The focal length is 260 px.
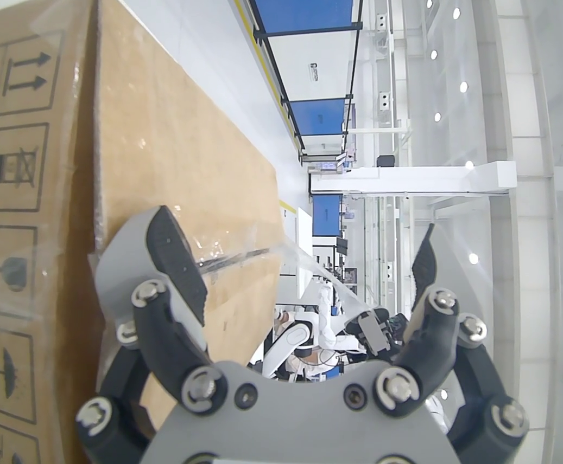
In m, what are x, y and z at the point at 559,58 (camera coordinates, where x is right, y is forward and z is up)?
(4.212, 3.100, 2.624)

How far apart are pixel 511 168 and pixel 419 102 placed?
2.756m

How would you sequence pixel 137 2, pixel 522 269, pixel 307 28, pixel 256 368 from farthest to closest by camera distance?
1. pixel 522 269
2. pixel 307 28
3. pixel 256 368
4. pixel 137 2

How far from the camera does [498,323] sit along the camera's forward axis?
14.785ft

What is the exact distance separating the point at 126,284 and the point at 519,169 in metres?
5.429

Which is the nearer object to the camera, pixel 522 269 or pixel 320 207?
pixel 522 269

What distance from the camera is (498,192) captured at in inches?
163.31

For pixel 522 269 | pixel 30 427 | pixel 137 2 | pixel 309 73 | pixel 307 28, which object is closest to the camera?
pixel 30 427

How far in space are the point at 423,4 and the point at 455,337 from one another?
322.81 inches

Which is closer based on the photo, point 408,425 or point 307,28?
point 408,425

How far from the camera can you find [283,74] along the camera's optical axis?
10.622 feet

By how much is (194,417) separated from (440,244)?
9.9 centimetres

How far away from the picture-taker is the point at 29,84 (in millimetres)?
90

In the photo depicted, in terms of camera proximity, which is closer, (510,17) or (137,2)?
(137,2)

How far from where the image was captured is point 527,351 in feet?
12.523

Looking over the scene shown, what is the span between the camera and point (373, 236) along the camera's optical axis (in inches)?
271.63

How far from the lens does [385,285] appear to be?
22.009 feet

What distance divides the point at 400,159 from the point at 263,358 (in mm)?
5637

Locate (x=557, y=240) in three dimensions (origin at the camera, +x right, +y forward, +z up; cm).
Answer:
(436.2, 358.8, -17.3)

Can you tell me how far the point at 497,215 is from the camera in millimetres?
4404

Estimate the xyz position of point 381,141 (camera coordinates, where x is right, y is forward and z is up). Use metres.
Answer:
(2.403, 5.916, 2.176)

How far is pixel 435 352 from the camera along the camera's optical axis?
0.221 feet

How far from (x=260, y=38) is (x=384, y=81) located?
13.102 ft
